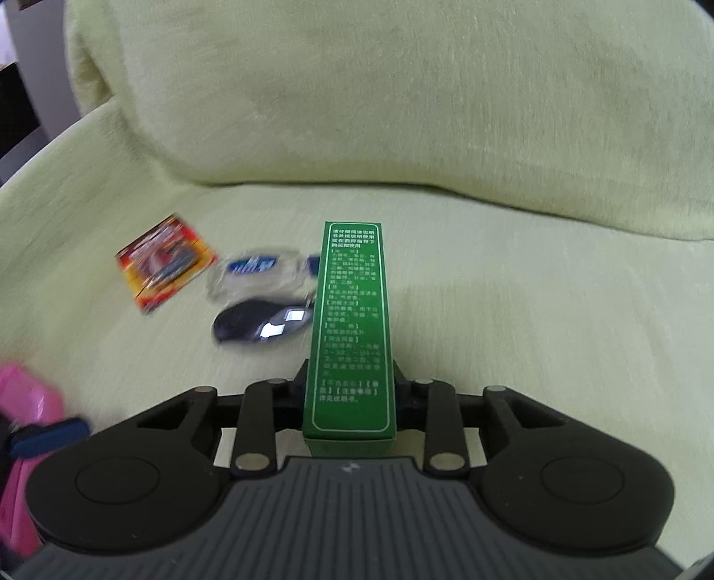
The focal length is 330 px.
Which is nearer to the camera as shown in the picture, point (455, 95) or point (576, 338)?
point (576, 338)

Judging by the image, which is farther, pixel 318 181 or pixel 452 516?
pixel 318 181

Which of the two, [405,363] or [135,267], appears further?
[135,267]

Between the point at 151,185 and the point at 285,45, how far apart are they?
1.020 ft

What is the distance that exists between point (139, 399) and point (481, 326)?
218 millimetres

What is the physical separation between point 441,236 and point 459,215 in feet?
0.10

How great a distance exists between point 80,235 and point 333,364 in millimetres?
410

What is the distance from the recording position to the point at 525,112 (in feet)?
0.61

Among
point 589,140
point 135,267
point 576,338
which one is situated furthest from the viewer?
point 135,267

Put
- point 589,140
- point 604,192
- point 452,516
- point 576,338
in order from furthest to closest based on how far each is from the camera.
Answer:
point 604,192 > point 589,140 > point 576,338 > point 452,516

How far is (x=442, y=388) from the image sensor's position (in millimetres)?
93

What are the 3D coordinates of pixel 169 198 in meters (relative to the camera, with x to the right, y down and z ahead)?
(-0.237, -0.115, 0.377)

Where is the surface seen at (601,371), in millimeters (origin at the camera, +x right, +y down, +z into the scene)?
(136, 46, 139)

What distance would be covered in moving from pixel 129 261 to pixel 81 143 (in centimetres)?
21.4

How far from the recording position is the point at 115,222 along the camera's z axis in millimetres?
354

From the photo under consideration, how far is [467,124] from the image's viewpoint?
0.685 ft

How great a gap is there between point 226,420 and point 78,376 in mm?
222

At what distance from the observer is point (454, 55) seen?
17.5 cm

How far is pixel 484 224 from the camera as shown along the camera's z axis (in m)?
0.23

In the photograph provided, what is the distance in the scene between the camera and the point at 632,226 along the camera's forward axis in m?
0.20

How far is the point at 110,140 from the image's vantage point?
1.093 ft

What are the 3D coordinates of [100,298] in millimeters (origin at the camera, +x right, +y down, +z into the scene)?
(-247, 11, 259)

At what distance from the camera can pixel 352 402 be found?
9.4 centimetres
